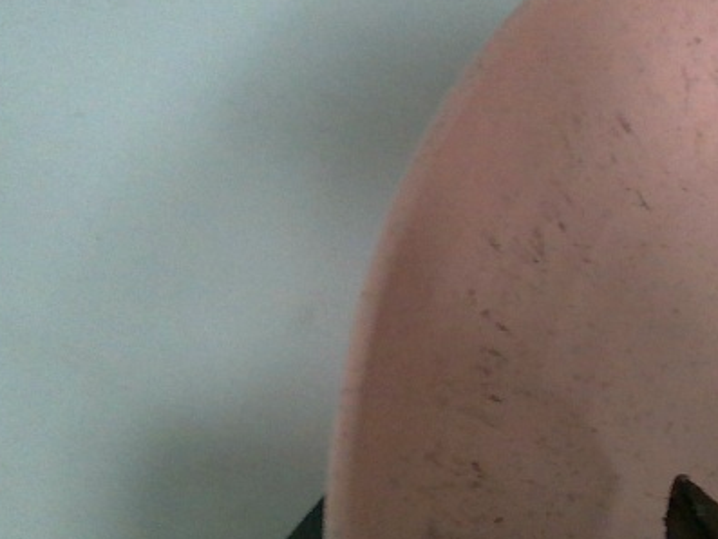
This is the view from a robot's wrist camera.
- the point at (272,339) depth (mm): 116
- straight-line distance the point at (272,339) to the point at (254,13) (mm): 61
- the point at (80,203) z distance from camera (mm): 121
